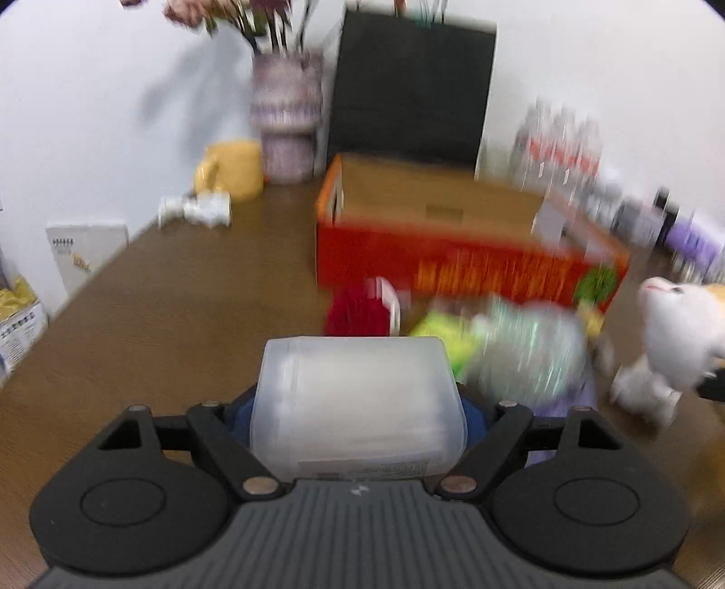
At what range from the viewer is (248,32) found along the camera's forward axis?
0.39 metres

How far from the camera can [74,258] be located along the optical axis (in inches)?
31.70

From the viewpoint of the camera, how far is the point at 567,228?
0.41 metres

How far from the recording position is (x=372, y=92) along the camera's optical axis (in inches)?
18.66

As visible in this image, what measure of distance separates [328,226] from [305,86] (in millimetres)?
369

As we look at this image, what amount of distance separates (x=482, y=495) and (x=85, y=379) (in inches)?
10.92

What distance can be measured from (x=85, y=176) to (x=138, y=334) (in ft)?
2.66

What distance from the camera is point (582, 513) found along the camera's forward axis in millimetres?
43

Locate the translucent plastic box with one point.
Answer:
(358, 403)

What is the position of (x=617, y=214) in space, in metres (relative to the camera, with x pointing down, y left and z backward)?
(-0.223, -0.645, -0.653)

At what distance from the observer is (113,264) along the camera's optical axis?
1.059ft

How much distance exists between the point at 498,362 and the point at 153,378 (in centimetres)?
23.4

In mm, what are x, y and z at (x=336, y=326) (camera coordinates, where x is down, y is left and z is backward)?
(16, 17, -241)

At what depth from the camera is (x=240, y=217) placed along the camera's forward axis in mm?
435

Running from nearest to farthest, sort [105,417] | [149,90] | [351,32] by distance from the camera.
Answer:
1. [105,417]
2. [351,32]
3. [149,90]

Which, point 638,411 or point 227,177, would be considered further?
point 227,177

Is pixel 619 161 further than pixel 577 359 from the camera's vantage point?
Yes

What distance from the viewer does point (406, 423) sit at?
105mm
